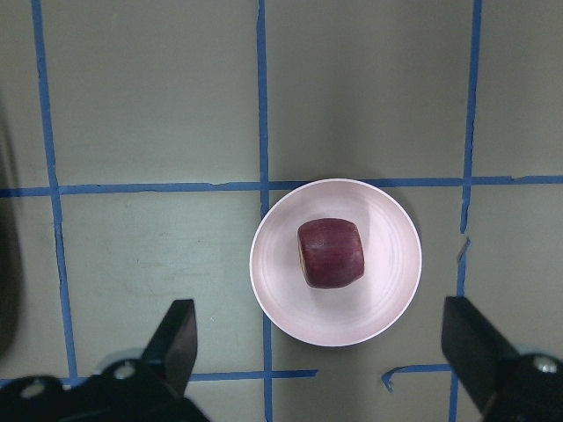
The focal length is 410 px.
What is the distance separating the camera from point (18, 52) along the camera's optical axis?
44.3cm

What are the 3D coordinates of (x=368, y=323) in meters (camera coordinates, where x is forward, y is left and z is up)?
(0.500, -0.096, -0.138)

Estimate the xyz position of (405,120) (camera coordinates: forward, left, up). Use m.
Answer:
(0.473, -0.134, 0.103)

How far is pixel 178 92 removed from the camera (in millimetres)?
458

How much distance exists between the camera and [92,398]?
0.10 meters

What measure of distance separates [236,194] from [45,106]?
23.1cm

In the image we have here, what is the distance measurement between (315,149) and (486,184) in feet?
0.69

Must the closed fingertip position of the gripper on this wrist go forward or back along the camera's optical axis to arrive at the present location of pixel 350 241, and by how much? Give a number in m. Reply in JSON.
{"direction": "forward", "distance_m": 0.256}

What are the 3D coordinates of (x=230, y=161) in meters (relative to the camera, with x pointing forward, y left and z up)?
(0.472, 0.067, 0.055)

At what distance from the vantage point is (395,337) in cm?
51.6

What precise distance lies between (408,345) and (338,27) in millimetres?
391

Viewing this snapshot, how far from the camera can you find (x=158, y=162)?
0.47m

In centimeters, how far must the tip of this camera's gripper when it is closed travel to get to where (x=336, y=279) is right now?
26.2

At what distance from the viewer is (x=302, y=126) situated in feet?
1.54

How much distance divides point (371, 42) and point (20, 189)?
0.43 meters

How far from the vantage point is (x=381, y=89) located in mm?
466

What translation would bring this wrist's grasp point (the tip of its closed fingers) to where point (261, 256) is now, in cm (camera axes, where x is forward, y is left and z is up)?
(32.2, 4.3, -1.6)

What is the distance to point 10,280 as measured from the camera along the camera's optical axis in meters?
0.48

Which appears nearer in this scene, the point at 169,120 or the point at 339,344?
the point at 169,120

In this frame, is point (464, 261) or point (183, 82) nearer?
point (183, 82)

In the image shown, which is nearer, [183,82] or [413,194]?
[183,82]

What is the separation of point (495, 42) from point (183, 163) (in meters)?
0.38

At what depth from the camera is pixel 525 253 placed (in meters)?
0.51

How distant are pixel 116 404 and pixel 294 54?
428mm

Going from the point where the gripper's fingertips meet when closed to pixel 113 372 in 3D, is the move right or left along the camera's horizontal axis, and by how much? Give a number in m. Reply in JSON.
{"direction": "left", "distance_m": 0.053}
